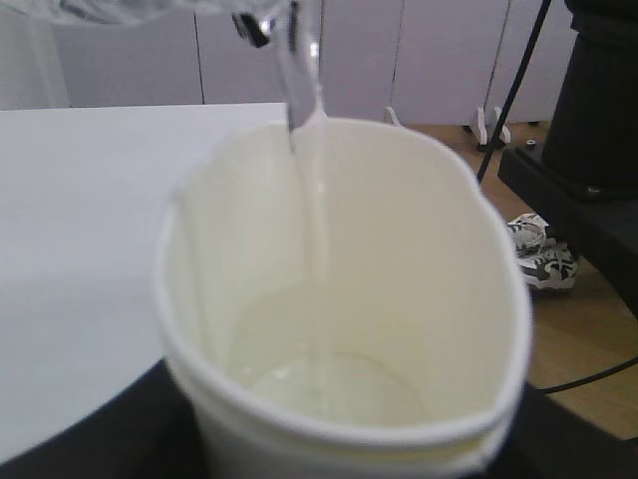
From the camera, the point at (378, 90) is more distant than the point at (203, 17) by 1.5 feet.
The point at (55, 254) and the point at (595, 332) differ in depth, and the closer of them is the point at (55, 254).
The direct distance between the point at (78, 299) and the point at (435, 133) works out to 6.8 feet.
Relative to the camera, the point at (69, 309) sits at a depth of 0.9 feet.
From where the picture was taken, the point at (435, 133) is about 7.2 feet away.
